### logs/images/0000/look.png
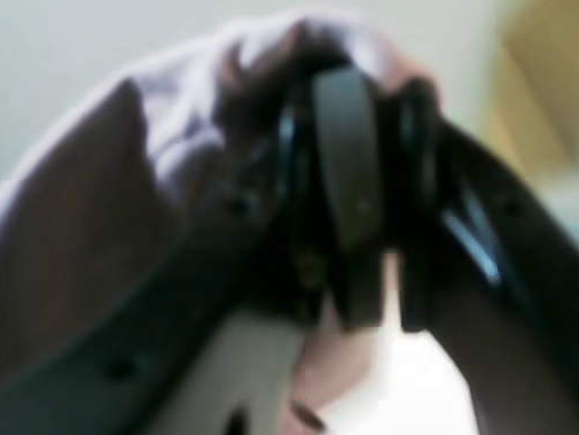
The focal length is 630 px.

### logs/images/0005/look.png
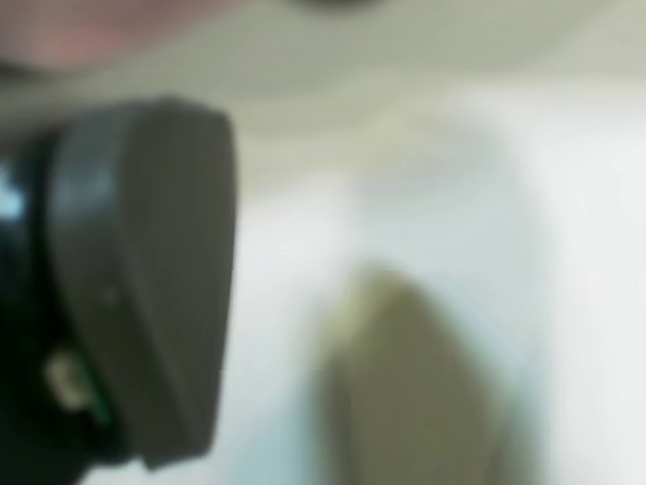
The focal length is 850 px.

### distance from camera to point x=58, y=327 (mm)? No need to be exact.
81mm

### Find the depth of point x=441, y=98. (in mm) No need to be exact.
141mm

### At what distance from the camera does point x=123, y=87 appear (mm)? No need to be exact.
146mm

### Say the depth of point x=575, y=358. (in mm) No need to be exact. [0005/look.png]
131mm

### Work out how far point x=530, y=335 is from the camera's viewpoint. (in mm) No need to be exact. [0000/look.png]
63mm

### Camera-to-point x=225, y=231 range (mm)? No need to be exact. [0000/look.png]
83mm

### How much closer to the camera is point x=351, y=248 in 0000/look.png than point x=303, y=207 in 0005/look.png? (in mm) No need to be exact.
44mm

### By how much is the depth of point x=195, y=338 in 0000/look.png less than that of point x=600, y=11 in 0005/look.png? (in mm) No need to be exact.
74mm

